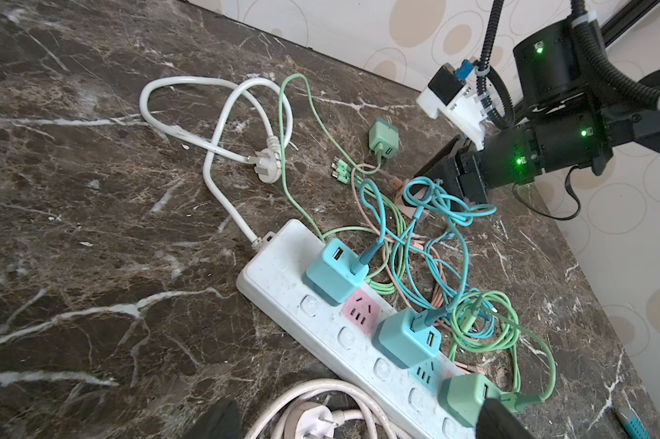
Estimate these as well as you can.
| the plug @ [334, 275] camera depth (mm) | 245 |
| object width the plug @ [334, 275] (mm) | 40 |
| range to the power strip @ [331, 335] (mm) | 264 |
